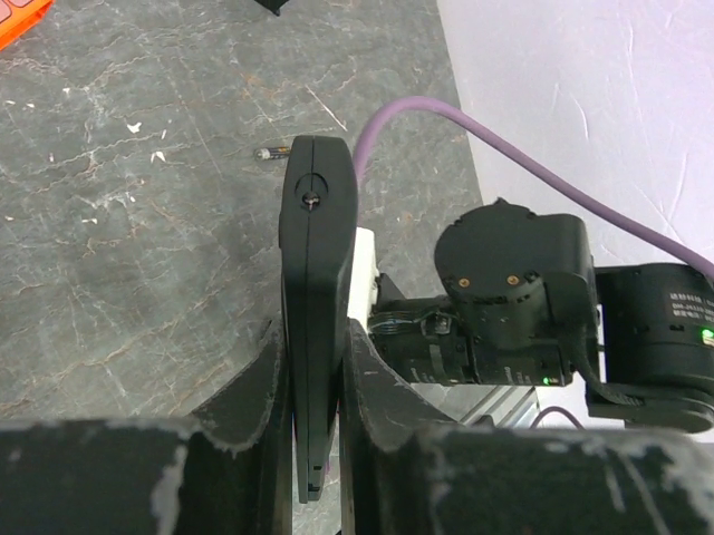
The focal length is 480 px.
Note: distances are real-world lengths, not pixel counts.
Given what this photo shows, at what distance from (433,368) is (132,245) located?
0.685ft

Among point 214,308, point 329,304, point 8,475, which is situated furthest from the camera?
point 214,308

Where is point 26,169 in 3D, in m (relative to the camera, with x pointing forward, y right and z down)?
(0.262, -0.190, -0.056)

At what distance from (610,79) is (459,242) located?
0.62 m

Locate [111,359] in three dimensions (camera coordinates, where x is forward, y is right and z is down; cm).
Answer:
(28.4, -15.1, 5.6)

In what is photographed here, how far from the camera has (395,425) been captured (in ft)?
0.24

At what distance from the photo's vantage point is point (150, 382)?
0.30 m

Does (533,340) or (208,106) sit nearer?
(533,340)

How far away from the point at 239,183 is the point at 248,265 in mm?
69

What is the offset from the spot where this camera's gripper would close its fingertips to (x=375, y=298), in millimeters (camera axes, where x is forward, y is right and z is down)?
(162, 23, 1)

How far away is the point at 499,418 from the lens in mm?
714

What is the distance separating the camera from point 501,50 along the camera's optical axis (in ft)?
2.59

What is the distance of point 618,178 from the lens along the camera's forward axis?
2.382 ft

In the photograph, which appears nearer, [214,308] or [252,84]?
[214,308]

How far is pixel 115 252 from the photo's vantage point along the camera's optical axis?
297mm

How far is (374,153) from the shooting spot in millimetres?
564

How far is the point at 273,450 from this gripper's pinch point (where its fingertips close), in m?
0.08

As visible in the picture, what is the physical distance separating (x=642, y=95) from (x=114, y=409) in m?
0.76

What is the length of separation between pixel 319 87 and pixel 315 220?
1.493ft

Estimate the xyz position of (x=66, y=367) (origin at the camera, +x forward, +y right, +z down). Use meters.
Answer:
(0.263, -0.166, 0.057)

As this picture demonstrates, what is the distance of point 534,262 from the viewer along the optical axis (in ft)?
0.71

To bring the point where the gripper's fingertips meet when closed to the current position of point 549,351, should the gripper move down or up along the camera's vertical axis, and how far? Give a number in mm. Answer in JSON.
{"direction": "down", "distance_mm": 26}

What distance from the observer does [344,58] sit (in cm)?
54.9

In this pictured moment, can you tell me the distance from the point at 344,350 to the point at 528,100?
30.48 inches

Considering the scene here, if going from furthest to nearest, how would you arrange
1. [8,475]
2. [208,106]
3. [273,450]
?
1. [208,106]
2. [273,450]
3. [8,475]

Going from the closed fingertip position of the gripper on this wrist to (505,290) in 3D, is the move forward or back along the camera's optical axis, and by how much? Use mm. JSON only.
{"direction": "forward", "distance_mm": 67}

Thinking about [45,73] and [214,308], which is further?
[214,308]
